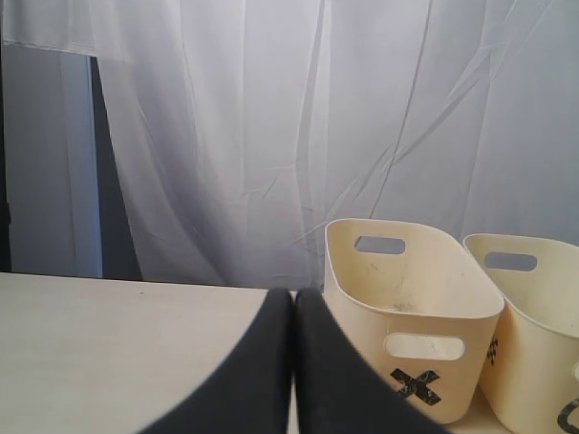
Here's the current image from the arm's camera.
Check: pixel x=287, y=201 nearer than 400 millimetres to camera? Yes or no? No
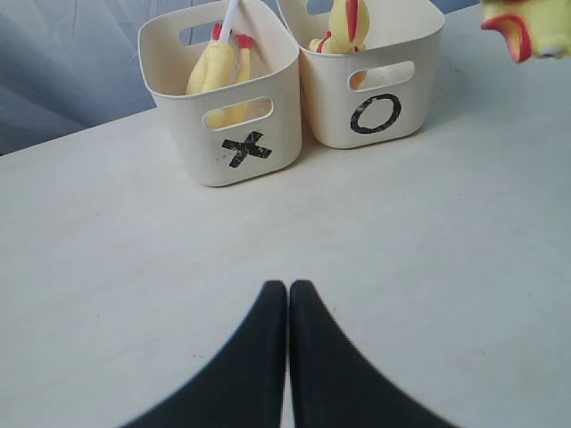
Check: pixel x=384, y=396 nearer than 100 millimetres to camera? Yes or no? Yes
